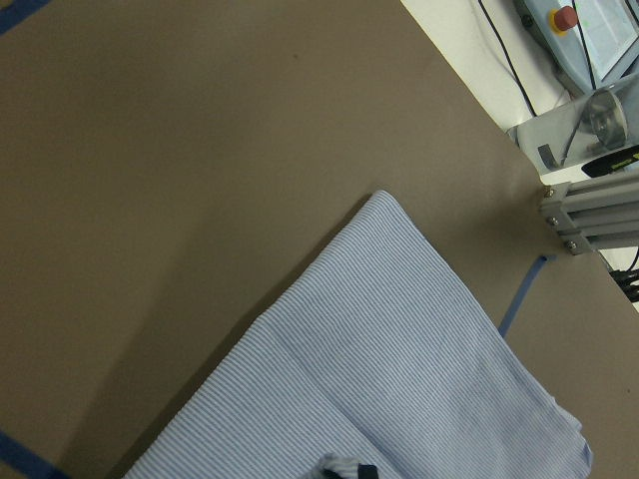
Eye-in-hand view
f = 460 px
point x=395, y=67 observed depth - 37 cm
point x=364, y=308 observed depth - 33 cm
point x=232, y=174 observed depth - 30 cm
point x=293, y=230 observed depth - 32 cm
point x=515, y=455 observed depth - 38 cm
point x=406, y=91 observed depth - 38 cm
